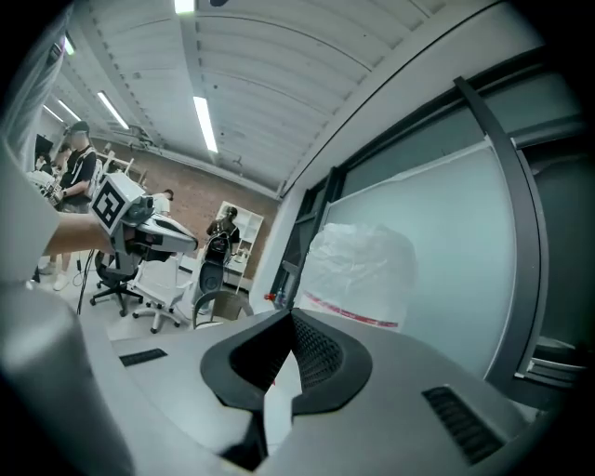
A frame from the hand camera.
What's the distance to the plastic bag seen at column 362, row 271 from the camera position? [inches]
roughly 8.2 inches

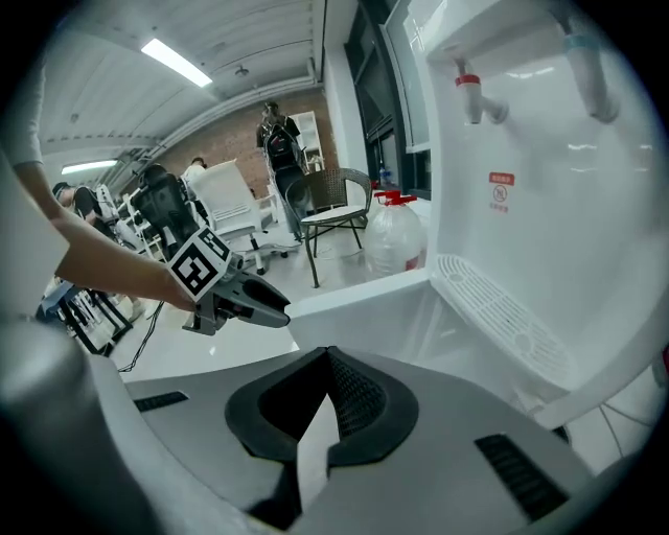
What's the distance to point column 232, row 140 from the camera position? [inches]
roughly 88.3 inches

